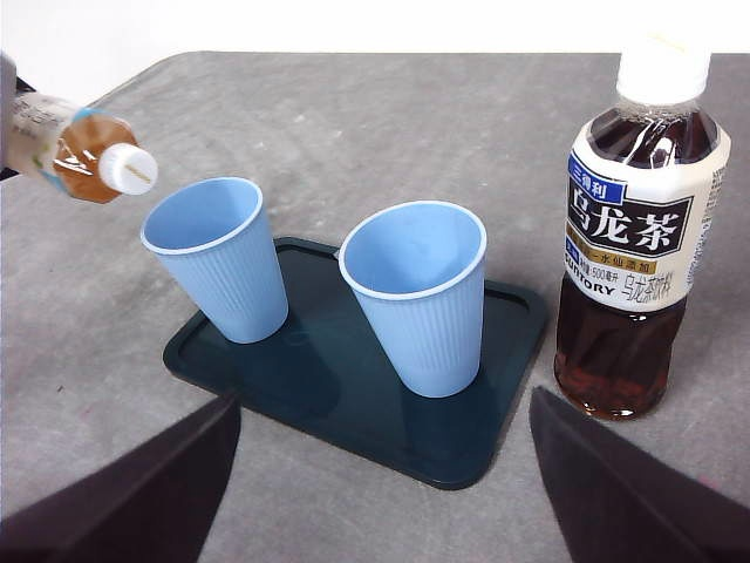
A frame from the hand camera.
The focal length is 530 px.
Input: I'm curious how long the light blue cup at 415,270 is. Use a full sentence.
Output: In real life, the light blue cup at 415,270 is about 0.117 m long.
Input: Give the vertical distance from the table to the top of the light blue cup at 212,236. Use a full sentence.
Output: The top of the light blue cup at 212,236 is 0.107 m above the table.
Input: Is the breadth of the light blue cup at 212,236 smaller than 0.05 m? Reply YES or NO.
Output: NO
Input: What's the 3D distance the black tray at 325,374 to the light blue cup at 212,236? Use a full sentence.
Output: The vector from the black tray at 325,374 to the light blue cup at 212,236 has a length of 0.138 m.
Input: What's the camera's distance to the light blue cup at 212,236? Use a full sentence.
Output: Measured from the camera, the light blue cup at 212,236 is 0.405 m away.
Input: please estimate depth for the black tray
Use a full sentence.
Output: The distance from the camera to the black tray is 0.376 m.
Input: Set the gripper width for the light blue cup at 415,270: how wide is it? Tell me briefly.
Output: The light blue cup at 415,270 is roughly 0.072 m across.
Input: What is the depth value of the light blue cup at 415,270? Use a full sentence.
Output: The light blue cup at 415,270 is at a depth of 0.350 m.
